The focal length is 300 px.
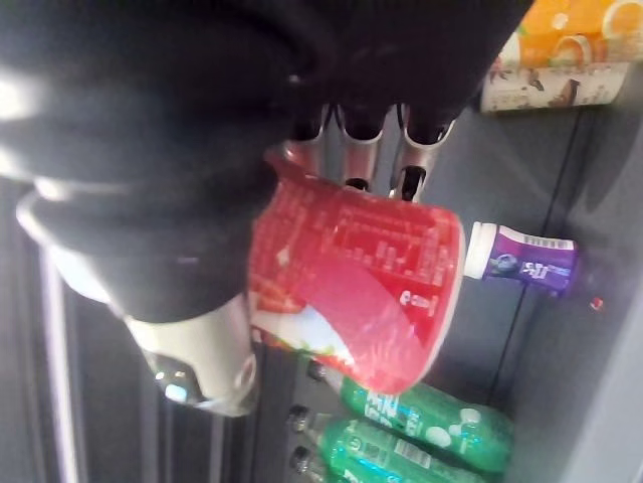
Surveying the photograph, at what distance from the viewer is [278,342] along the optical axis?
91 millimetres

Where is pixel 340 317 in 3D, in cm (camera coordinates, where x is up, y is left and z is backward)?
(-1.8, -0.8, -8.7)

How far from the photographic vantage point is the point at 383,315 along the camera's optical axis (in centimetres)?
8.6

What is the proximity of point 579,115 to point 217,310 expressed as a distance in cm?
41.9

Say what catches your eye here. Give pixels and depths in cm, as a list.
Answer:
- red tub (351,291): 8.7 cm

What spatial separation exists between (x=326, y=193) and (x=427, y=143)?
49mm

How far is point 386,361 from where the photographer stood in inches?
3.45

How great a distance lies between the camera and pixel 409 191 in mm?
136

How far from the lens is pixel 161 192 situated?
4.3cm

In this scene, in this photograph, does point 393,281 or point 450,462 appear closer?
point 393,281

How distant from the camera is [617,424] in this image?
15.1 centimetres

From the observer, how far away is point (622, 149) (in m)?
0.22

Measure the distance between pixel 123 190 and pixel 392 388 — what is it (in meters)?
0.09

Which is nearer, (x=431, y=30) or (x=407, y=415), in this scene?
(x=431, y=30)

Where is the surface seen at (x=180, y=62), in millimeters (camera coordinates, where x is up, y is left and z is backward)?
(23, 16, -37)

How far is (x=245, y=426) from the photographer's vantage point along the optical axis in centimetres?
51.0

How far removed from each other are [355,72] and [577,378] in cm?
23.6

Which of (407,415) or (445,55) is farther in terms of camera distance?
(407,415)
